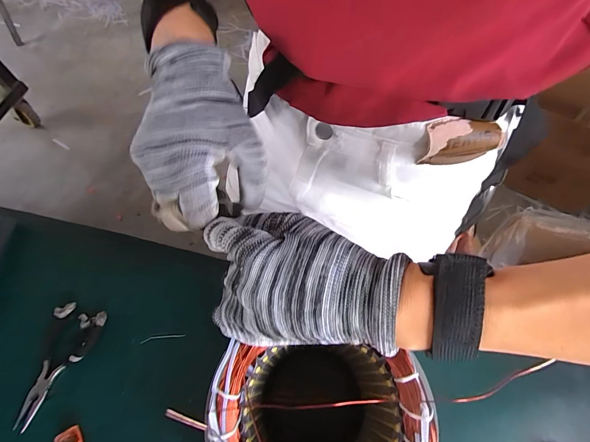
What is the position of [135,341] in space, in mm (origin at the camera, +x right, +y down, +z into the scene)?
(-186, 140, 371)

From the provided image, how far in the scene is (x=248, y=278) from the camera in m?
0.179

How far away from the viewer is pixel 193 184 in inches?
7.84

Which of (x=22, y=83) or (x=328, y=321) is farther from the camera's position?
(x=22, y=83)

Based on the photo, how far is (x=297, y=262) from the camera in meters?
0.181

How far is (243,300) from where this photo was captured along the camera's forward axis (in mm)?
183

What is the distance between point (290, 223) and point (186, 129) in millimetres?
90

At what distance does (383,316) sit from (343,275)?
0.099 feet

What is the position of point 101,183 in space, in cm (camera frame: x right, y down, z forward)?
(-76.6, -15.0, 126.6)

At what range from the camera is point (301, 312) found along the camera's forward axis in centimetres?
18.1

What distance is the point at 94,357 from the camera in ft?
1.179

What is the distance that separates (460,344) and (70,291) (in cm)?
43.0

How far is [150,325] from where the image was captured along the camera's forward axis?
0.378 metres

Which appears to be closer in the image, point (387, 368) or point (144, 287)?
point (387, 368)

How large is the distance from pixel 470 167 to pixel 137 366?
1.375ft

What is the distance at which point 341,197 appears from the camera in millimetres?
358

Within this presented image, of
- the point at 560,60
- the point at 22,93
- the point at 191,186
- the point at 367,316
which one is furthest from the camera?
the point at 22,93

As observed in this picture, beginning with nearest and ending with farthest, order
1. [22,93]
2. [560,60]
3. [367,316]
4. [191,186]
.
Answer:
[367,316]
[191,186]
[560,60]
[22,93]

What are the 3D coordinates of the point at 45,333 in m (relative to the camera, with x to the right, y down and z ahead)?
(-0.287, 0.130, 0.368)

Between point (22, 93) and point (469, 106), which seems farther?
point (22, 93)

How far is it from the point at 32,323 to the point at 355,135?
1.385ft

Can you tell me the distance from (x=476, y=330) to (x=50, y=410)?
1.356ft

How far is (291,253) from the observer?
183mm
